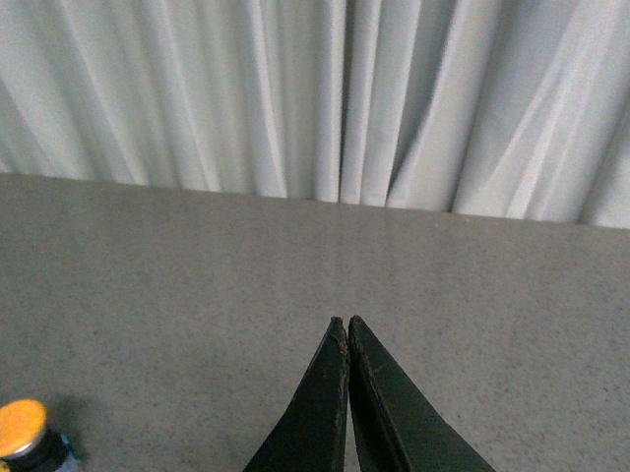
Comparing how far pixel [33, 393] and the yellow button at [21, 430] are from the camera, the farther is pixel [33, 393].
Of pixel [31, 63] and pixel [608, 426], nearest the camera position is pixel [608, 426].
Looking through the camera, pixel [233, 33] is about 20.8 in away.
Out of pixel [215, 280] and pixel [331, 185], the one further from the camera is pixel [331, 185].
